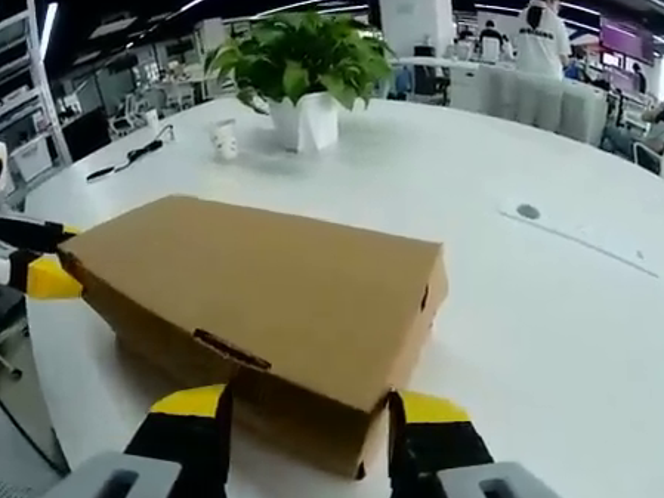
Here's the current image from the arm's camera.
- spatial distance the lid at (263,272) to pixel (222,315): 32mm
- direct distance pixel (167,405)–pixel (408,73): 4728mm
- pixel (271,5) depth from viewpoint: 4809mm
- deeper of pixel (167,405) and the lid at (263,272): the lid at (263,272)
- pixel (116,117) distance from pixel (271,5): 3769mm
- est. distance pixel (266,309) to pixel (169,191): 546mm
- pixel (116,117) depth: 3924mm
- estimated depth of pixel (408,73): 3873mm
